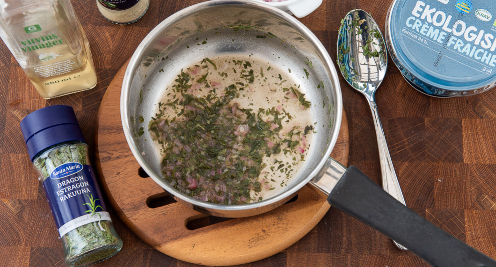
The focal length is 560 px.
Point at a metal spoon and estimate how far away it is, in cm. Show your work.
Pixel: (367, 81)
Edge pixels: (353, 9), (404, 249)
Apparent size = √((404 − 353)² + (249 − 9)²) = 245 px
Real size ≈ 19.3 cm
Depth = focal length × real size / apparent size = 560 × 19.3 / 245 = 44.1 cm
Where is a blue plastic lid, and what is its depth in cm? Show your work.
Pixel: (50, 128)
Edge pixels: (24, 136), (76, 119)
Apparent size = √((76 − 24)² + (136 − 119)²) = 55 px
Real size ≈ 3.9 cm
Depth = focal length × real size / apparent size = 560 × 3.9 / 55 = 39.7 cm
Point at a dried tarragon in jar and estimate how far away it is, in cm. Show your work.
Pixel: (69, 185)
Edge pixels: (43, 109), (97, 261)
Apparent size = √((97 − 43)² + (261 − 109)²) = 161 px
Real size ≈ 11.2 cm
Depth = focal length × real size / apparent size = 560 × 11.2 / 161 = 39.0 cm
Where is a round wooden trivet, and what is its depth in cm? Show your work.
Pixel: (187, 221)
Edge pixels: (98, 169), (298, 239)
Apparent size = √((298 − 98)² + (239 − 169)²) = 212 px
Real size ≈ 15.3 cm
Depth = focal length × real size / apparent size = 560 × 15.3 / 212 = 40.4 cm
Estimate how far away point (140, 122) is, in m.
0.430
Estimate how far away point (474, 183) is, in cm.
43.0
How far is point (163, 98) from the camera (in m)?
0.442
